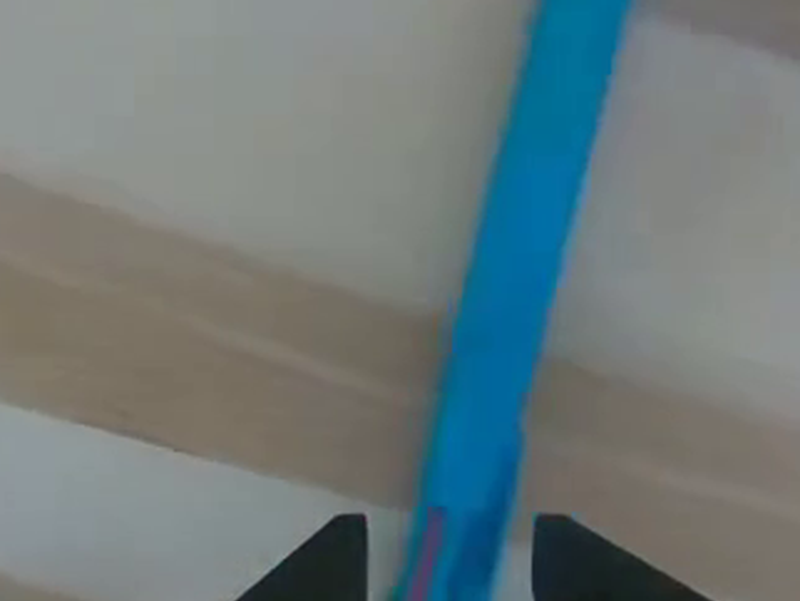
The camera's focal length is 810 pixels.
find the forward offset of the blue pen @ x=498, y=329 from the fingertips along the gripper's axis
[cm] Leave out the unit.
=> 2.9
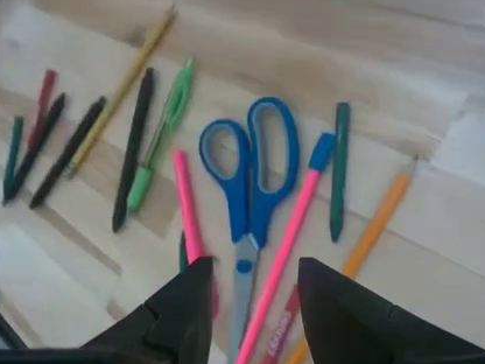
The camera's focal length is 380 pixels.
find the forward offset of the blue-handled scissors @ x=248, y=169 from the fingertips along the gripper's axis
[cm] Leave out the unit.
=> 16.6
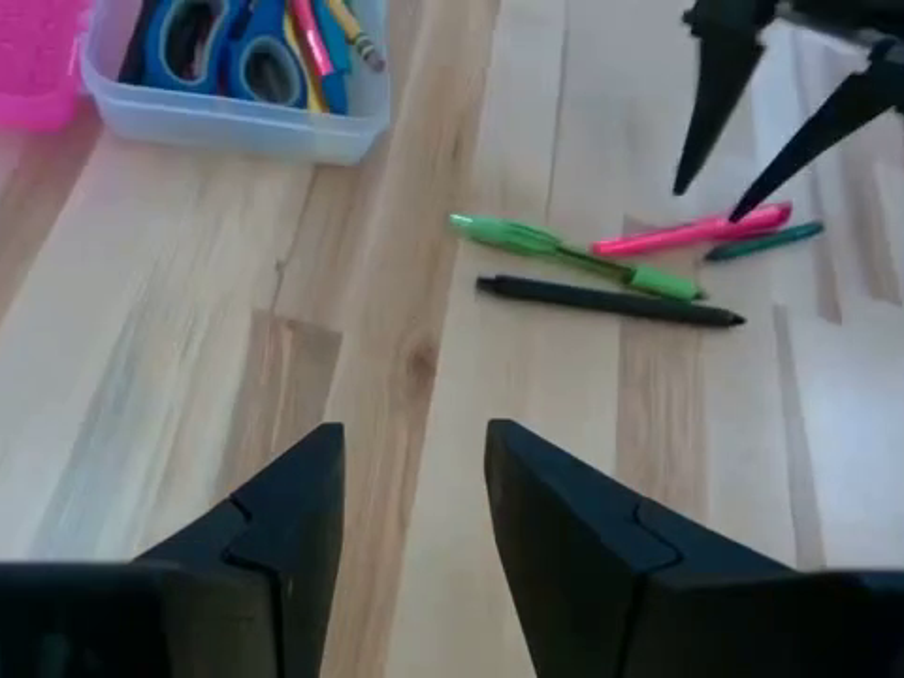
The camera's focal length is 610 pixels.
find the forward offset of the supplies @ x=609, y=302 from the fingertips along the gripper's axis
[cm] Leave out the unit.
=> 19.2
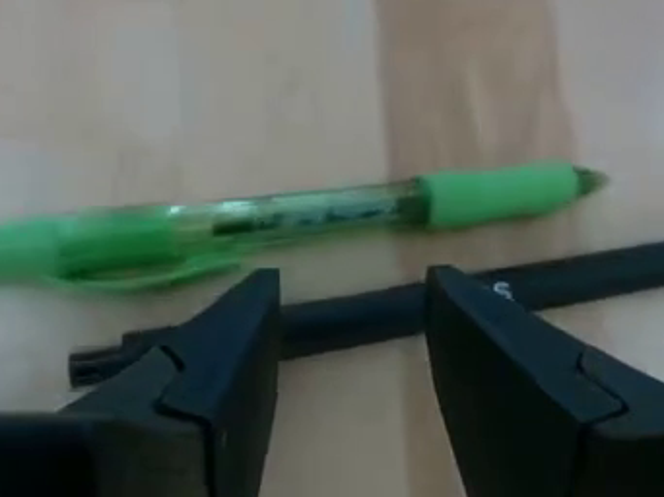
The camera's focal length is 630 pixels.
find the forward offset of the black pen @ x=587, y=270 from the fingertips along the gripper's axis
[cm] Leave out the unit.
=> 2.3
